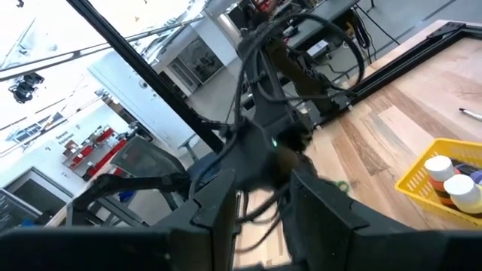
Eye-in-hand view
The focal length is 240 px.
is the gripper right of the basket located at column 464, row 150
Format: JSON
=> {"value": false}
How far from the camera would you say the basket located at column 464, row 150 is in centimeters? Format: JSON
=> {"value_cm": 35.5}
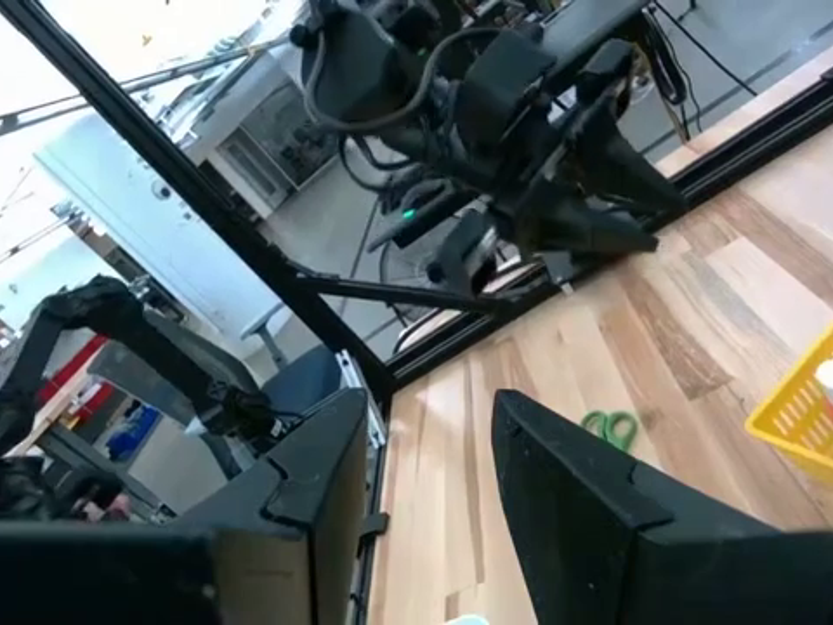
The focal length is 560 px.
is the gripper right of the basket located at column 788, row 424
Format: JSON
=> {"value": false}
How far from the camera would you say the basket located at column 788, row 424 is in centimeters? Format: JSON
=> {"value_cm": 37.3}
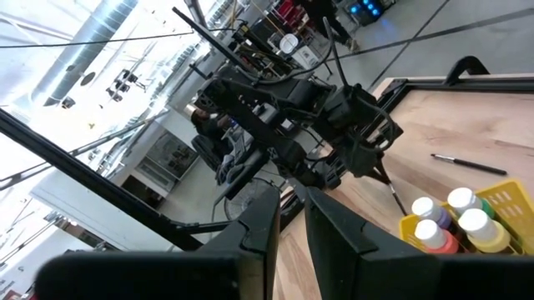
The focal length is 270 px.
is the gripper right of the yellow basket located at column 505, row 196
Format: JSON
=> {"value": false}
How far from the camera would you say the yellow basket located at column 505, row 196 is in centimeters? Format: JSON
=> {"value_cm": 32.6}
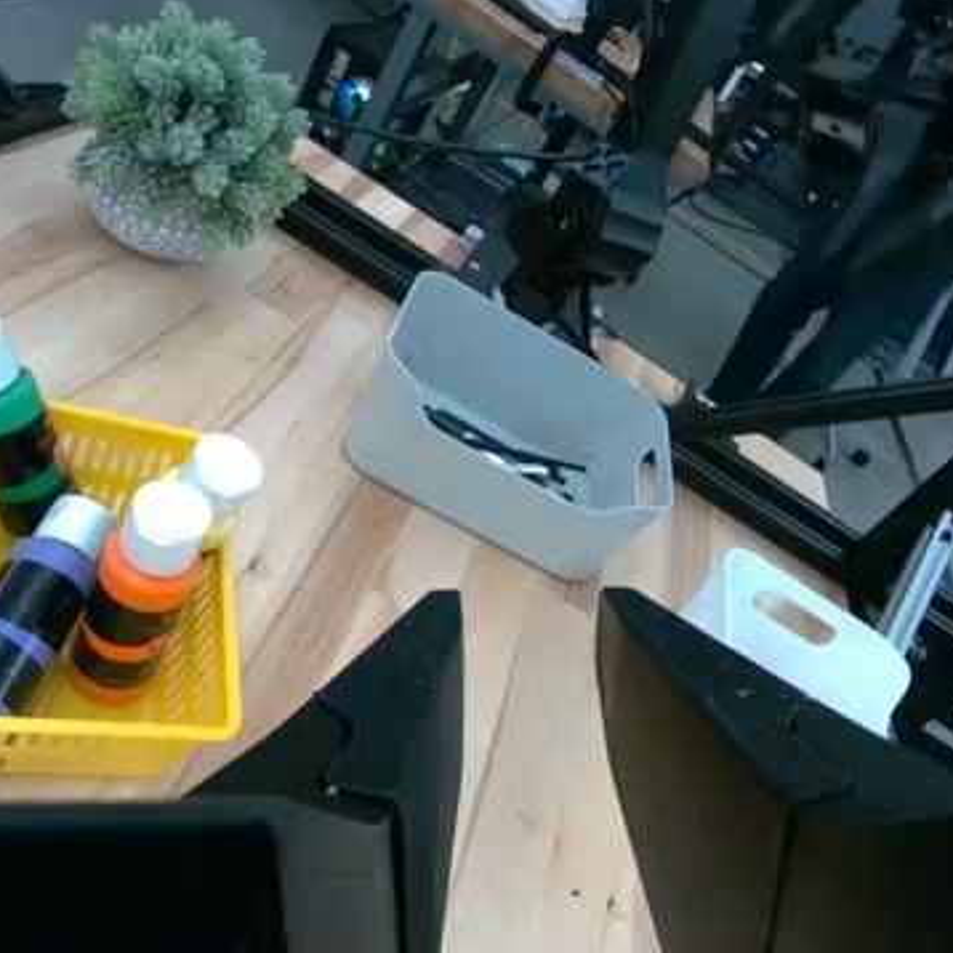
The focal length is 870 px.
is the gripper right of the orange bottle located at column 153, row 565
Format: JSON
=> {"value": true}
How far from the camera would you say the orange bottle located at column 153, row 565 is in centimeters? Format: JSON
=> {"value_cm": 29.3}
